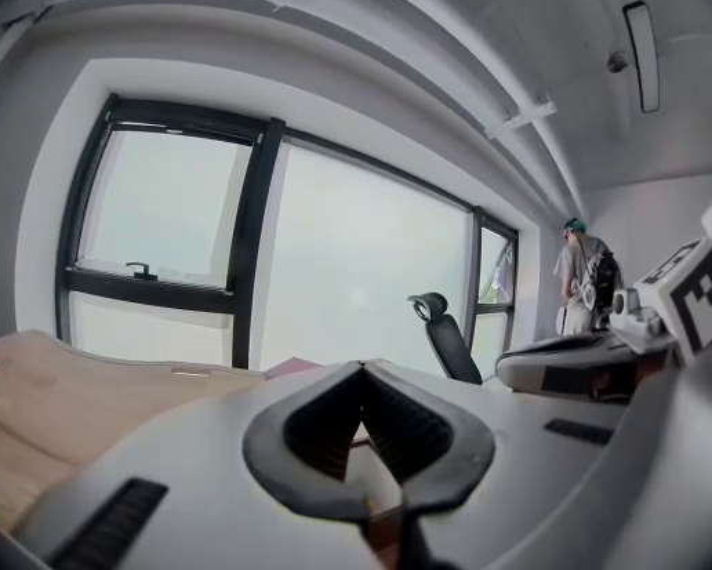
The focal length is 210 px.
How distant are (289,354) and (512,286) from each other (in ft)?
8.009

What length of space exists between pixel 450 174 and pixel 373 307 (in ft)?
3.252

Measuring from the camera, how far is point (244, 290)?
0.842 m

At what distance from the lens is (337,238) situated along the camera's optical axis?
3.681ft

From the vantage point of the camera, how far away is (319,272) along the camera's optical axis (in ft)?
3.591

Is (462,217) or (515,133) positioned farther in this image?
(462,217)

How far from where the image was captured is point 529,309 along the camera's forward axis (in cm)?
195.2

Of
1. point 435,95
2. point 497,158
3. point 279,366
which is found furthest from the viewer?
point 497,158

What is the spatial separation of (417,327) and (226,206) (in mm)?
1390

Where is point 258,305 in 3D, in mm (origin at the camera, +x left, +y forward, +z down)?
(471, 965, 107)

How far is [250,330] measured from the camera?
0.889m

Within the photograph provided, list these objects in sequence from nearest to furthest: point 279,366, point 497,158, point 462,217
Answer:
point 279,366, point 497,158, point 462,217

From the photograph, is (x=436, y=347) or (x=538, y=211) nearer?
(x=436, y=347)

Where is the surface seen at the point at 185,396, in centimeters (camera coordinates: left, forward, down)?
(40.3, 39.4, 27.8)

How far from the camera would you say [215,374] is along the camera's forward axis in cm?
53.0

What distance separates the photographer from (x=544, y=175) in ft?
3.935

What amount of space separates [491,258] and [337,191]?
71.87 inches

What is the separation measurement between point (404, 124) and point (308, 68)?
533 mm

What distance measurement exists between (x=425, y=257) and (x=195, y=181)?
1.456 m

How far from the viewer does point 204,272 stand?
2.741ft

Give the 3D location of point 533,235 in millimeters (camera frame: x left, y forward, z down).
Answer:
(-2013, 1888, -513)

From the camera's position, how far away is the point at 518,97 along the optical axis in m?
0.614
